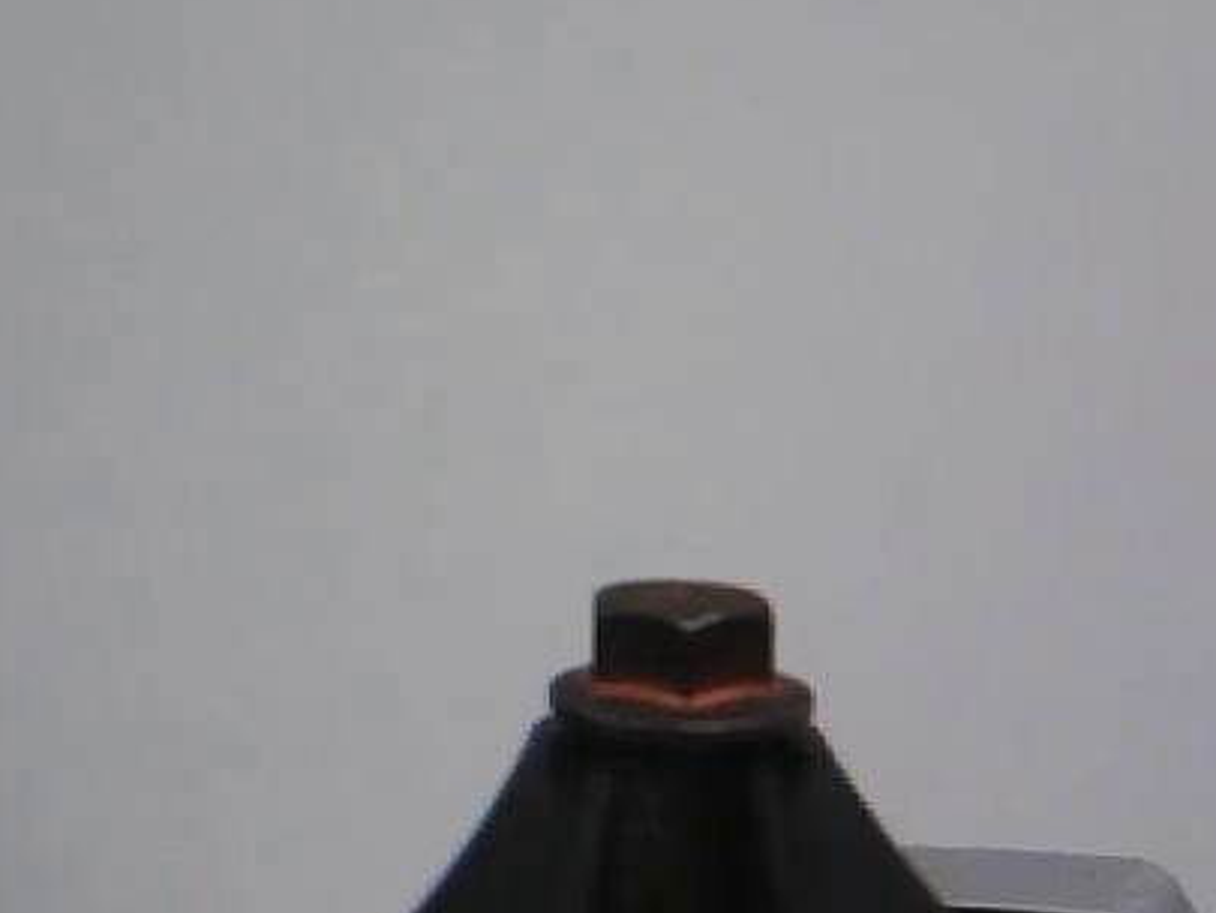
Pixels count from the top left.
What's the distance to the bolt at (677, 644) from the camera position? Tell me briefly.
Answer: In this image, the depth of the bolt at (677, 644) is roughly 109 mm.
